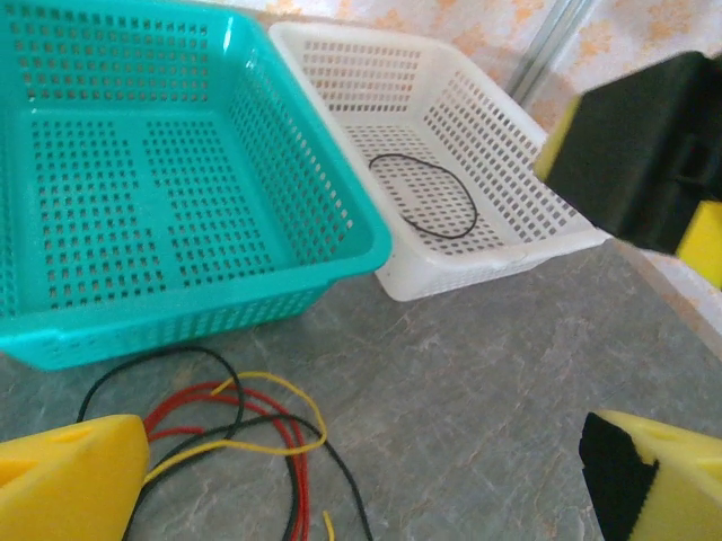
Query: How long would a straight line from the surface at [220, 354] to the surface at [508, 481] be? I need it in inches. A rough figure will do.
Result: 9 inches
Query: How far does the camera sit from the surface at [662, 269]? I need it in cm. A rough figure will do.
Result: 60 centimetres
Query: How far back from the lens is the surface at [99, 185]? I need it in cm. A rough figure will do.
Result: 39 centimetres
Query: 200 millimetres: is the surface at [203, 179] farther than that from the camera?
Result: yes
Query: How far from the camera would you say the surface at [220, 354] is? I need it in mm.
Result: 329 millimetres
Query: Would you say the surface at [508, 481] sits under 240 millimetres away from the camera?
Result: no
